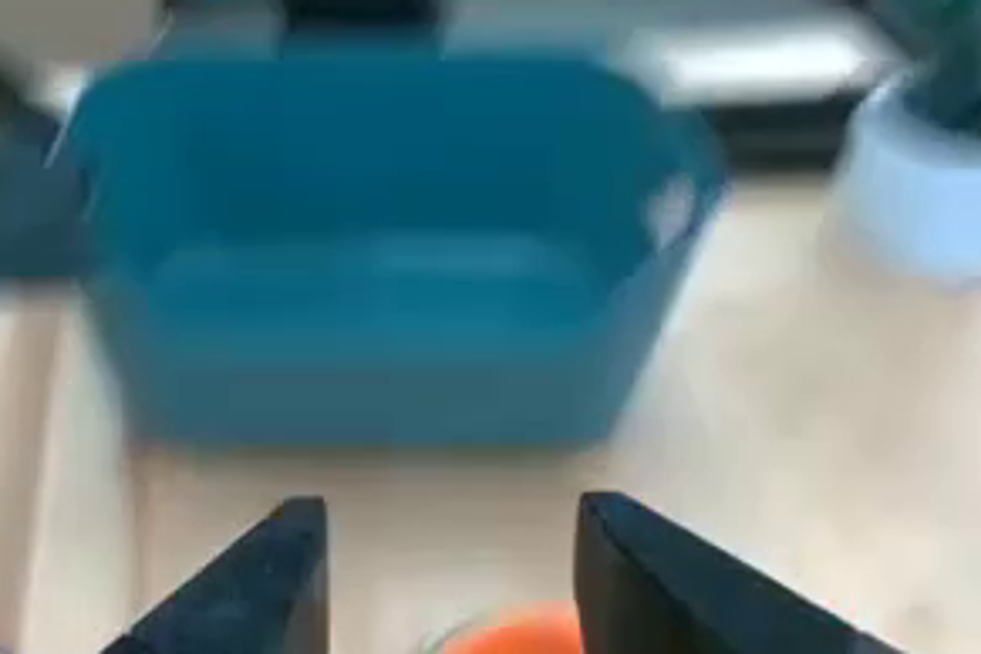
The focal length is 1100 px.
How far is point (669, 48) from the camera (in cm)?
74.2
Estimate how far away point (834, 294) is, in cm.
56.0
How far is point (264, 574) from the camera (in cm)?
8.5
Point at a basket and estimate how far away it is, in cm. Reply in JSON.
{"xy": [399, 220], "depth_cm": 56.1}
